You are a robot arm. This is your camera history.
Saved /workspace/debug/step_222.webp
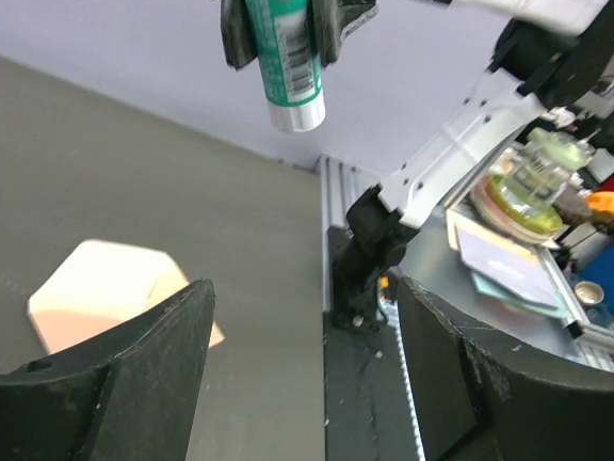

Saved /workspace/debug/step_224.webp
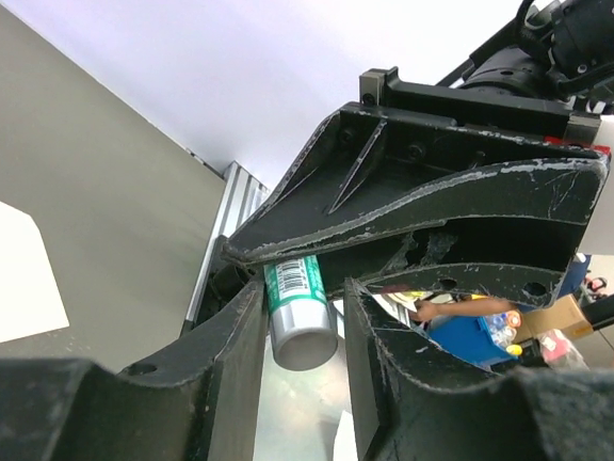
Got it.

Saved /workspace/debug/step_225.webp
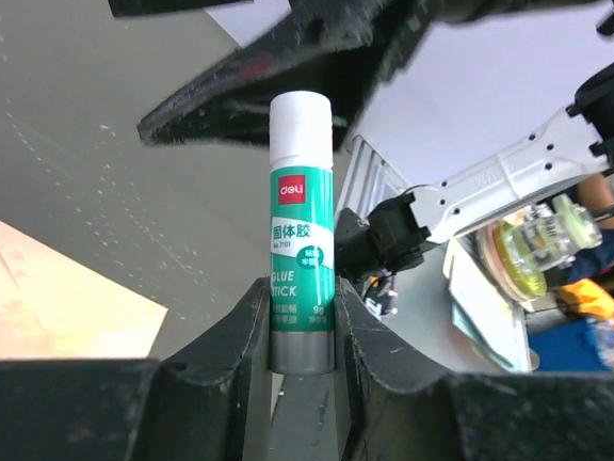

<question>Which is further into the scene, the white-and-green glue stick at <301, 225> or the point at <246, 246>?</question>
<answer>The point at <246, 246>.</answer>
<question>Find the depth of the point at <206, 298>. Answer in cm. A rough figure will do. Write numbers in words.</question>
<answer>Forty-four centimetres.</answer>
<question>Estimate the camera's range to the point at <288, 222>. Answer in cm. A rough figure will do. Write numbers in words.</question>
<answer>Twelve centimetres.</answer>
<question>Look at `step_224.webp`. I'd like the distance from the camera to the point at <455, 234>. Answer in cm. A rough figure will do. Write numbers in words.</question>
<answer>Seventeen centimetres.</answer>
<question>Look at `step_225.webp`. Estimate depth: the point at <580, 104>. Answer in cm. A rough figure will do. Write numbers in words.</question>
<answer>Forty centimetres.</answer>
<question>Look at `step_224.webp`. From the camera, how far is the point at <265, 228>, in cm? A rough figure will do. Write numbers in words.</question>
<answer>Fourteen centimetres.</answer>
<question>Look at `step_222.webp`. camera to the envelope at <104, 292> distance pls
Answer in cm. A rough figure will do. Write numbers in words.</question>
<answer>Forty-five centimetres.</answer>
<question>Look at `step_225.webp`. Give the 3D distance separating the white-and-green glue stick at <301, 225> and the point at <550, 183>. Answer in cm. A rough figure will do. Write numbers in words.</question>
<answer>Thirty-nine centimetres.</answer>
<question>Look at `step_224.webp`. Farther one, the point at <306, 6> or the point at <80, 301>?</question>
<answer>The point at <306, 6>.</answer>
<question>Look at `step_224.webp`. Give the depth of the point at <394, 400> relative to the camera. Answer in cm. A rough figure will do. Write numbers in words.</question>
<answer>Seven centimetres.</answer>
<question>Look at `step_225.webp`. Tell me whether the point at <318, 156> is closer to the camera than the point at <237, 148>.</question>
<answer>Yes.</answer>
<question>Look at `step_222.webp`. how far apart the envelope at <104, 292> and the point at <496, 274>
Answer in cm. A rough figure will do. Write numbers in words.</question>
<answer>Sixty-seven centimetres.</answer>
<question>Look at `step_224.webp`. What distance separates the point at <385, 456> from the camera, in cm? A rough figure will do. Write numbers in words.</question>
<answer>Eight centimetres.</answer>
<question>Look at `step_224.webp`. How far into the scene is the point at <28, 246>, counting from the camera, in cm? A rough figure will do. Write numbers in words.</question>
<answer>Forty-four centimetres.</answer>
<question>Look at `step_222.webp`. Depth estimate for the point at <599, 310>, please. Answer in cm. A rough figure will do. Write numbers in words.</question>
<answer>Two hundred sixty-one centimetres.</answer>
